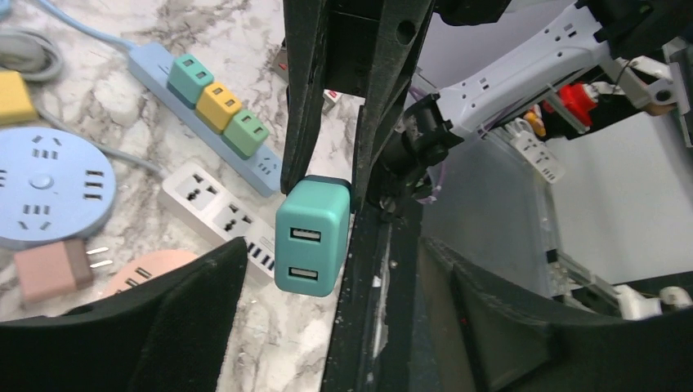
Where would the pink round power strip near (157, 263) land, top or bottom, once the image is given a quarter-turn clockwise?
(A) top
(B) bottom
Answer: (A) top
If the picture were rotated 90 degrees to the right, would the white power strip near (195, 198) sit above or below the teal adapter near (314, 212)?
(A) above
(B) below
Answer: (A) above
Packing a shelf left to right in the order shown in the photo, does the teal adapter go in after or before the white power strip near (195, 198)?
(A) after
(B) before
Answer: (A) after
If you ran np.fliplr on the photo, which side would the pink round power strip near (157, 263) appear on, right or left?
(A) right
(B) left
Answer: (A) right
